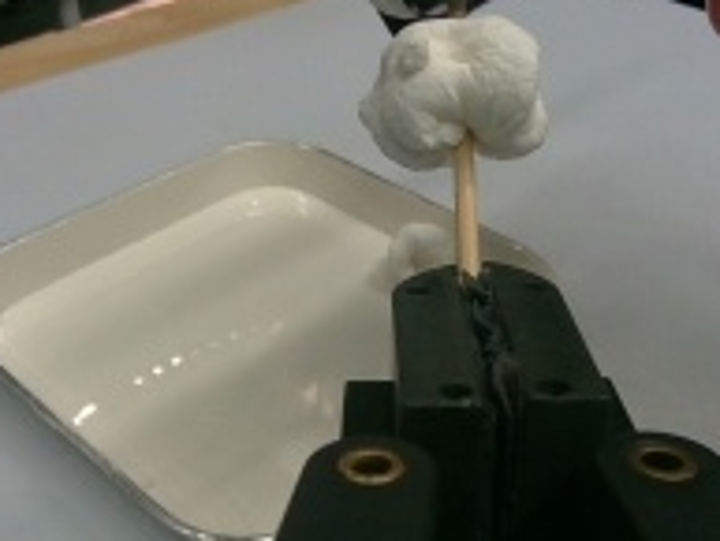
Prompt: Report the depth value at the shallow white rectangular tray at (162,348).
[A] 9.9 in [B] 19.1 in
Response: [A] 9.9 in

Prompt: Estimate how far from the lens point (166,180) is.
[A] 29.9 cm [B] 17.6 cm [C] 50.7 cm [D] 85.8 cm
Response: [A] 29.9 cm

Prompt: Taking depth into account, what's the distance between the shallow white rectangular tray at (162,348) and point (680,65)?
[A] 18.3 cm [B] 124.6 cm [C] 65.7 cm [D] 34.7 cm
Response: [D] 34.7 cm

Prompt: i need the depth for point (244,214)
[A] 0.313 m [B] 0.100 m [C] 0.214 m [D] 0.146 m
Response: [A] 0.313 m

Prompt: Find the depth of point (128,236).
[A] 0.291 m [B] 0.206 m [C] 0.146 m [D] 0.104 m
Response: [A] 0.291 m

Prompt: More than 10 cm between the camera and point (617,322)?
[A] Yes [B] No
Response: [A] Yes

